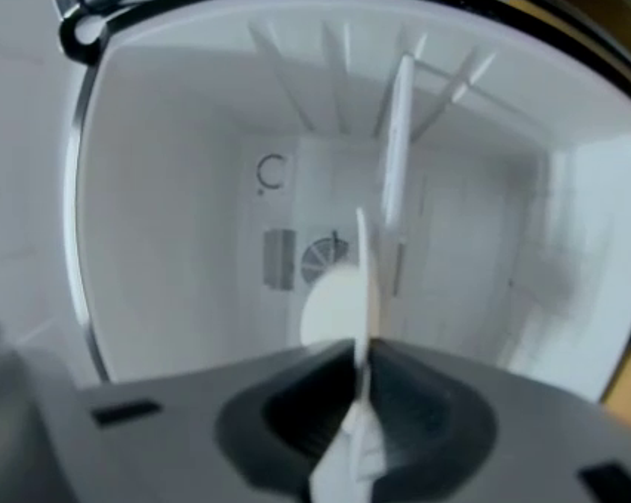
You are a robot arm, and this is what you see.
**Judging from the image, how far is the surface at (560,237) from the surface at (211,198)?
1. 37.6 cm 2. 69.7 cm 3. 20.3 cm**
1

**Could you estimate how much farther the surface at (310,269) is from the camera than the surface at (319,107)?
1. 12.2 cm 2. 7.7 cm 3. 4.9 cm 4. 19.3 cm**
1

**what depth is the surface at (211,198) at
1. 13.4 cm 2. 23.6 cm**
2

**Can you see whether the surface at (425,238) or the surface at (560,237) is farther from the camera?
1. the surface at (425,238) 2. the surface at (560,237)**
1

**What's the z-distance of the surface at (532,360) from the camera?
1. 61.9 cm 2. 16.5 cm 3. 32.0 cm**
2

